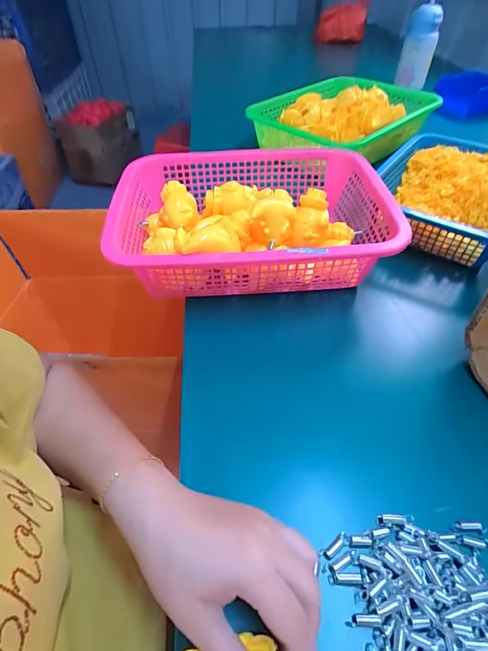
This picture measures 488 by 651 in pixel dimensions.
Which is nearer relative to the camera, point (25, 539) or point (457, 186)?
point (25, 539)

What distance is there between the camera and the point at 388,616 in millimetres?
239

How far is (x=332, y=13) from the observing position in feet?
4.538

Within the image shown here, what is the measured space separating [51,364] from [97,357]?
11.0cm

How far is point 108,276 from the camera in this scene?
879 millimetres

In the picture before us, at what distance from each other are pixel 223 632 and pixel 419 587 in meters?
0.138

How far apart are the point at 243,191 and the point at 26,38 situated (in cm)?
202.4

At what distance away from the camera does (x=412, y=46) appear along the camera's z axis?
0.958 metres

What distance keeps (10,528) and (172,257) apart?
26.1 centimetres

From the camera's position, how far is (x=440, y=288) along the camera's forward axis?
0.525m

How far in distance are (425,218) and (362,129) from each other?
325 mm

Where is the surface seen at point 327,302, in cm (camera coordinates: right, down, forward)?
(11.0, -3.0, 46.1)

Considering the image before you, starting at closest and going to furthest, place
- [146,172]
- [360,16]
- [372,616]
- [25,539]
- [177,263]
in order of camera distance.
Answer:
[25,539], [372,616], [177,263], [146,172], [360,16]

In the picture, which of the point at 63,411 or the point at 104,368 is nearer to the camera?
the point at 63,411

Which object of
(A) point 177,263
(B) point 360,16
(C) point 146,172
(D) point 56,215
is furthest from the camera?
(B) point 360,16

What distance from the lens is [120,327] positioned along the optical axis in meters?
0.979

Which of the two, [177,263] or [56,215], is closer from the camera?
[177,263]

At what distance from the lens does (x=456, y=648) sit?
0.222 m

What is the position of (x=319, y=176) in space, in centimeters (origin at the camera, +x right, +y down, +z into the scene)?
(12.1, -23.9, 56.5)

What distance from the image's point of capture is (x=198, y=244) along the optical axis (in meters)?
0.372

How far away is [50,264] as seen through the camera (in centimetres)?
83.5

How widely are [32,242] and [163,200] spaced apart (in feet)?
1.541

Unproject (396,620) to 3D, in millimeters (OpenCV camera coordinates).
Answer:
(103, 199, 238)
